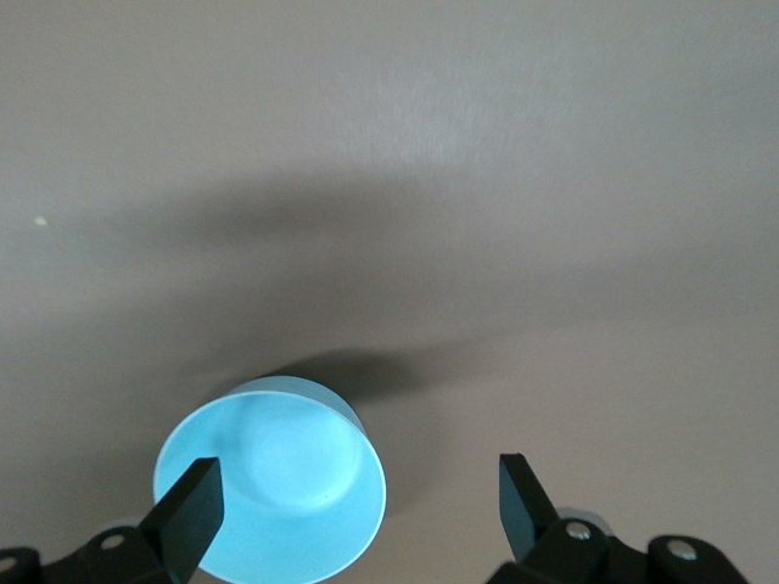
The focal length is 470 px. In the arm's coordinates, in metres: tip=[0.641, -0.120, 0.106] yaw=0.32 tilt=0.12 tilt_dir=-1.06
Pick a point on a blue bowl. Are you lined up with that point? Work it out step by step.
Blue bowl: at (304, 486)
Where the gripper would land: (367, 352)
Offset right in the picture: about -0.041 m
Offset up in the picture: about -0.088 m
Picture right, in the arm's axes = (cos(yaw), sin(yaw)) = (cos(0.32), sin(0.32)) = (0.949, 0.315)
Picture up, in the arm's axes = (-sin(yaw), cos(yaw)) = (-0.315, 0.949)
Move = offset right * picture right + offset up * picture up = -0.041 * (0.949, 0.315) + (-0.088) * (-0.315, 0.949) = (-0.011, -0.096) m
Target = tip + move = (0.641, -0.120) + (-0.011, -0.096) = (0.630, -0.216) m
Distance to move = sqrt((-0.011)^2 + (-0.096)^2) = 0.097 m
Lined up (within 0.02 m)? 0.097 >= 0.02, so no
